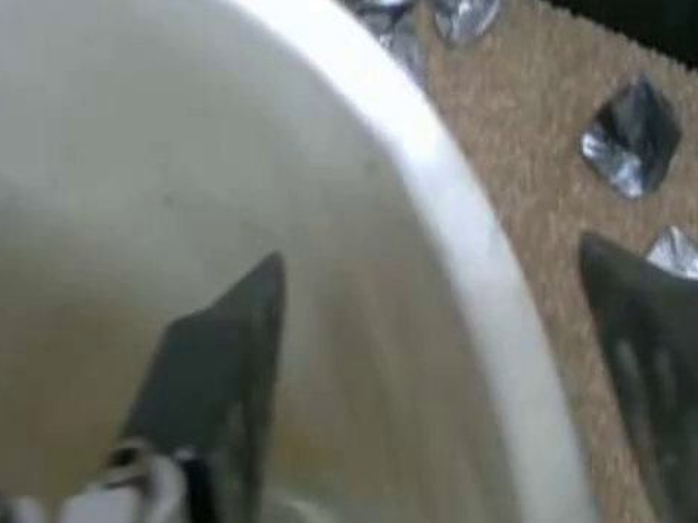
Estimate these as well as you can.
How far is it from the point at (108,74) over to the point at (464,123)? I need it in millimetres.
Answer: 305 mm
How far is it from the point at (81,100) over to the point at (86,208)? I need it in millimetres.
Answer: 28 mm
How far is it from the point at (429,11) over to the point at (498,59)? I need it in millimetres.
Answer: 56 mm
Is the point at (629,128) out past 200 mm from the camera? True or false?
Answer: true
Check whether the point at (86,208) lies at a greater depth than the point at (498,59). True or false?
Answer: false
